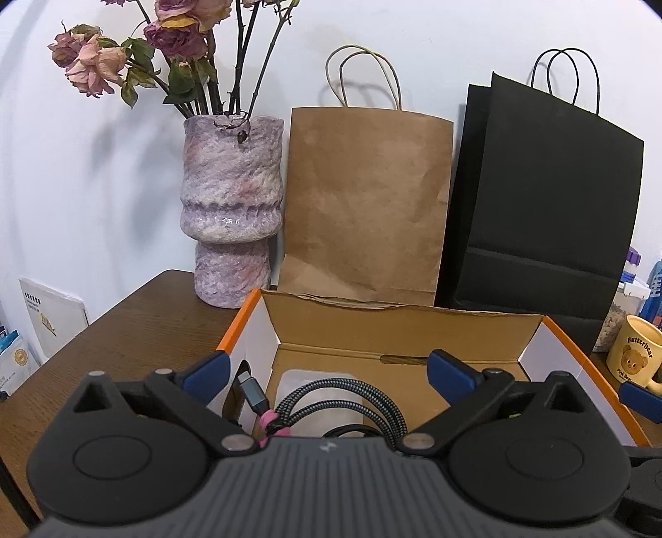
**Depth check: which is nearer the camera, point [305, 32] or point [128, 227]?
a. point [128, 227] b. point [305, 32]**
b

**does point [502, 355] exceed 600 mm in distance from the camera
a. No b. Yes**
a

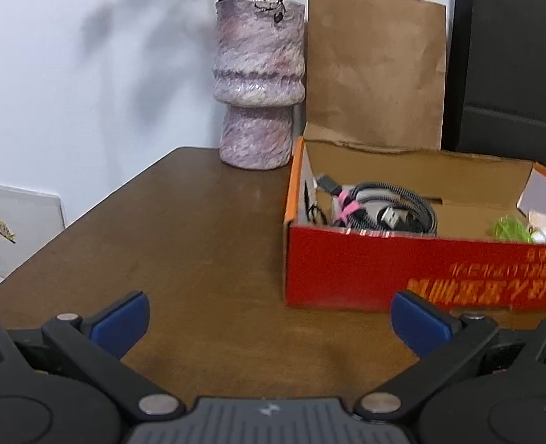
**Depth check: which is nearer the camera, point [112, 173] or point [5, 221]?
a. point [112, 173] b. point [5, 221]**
a

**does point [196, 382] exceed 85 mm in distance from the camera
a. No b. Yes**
b

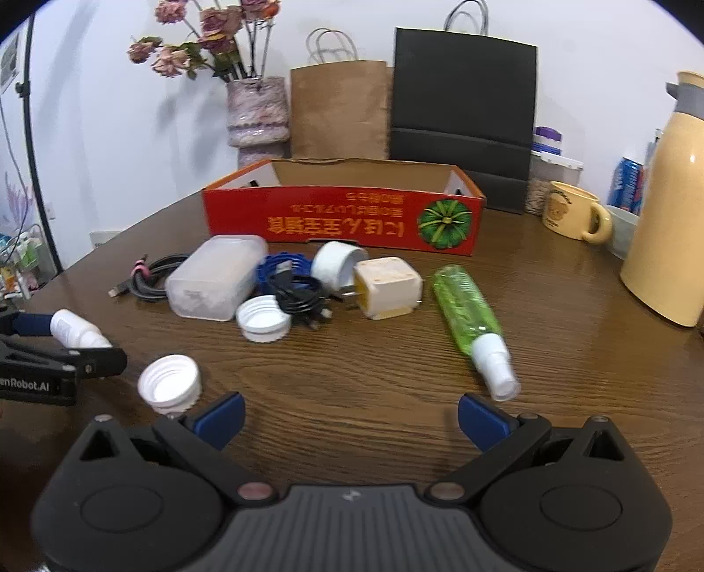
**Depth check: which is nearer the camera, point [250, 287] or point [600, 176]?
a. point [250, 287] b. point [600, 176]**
a

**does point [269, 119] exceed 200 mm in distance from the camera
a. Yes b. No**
a

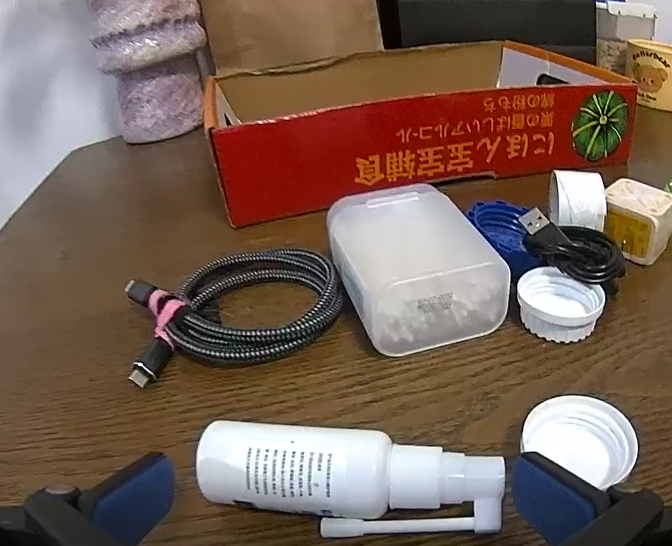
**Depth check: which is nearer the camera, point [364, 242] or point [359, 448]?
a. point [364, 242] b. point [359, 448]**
b

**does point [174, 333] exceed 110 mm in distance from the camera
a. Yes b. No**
a

